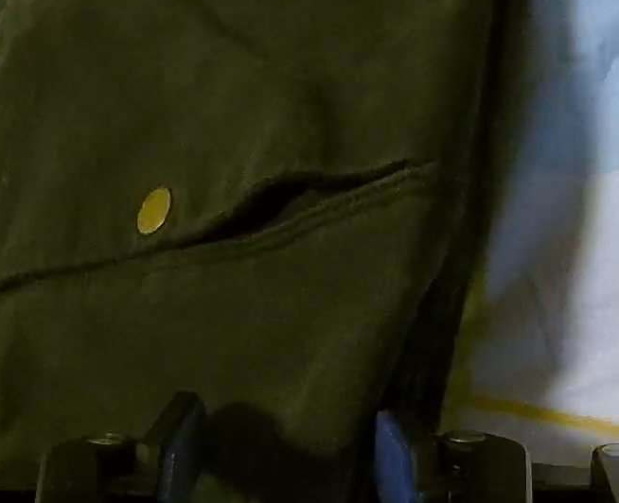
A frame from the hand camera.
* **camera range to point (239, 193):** 20.8 centimetres
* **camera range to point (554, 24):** 21.1 centimetres
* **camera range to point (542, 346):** 20.1 centimetres
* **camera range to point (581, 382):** 19.2 centimetres
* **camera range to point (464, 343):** 21.4 centimetres
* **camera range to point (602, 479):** 8.5 centimetres
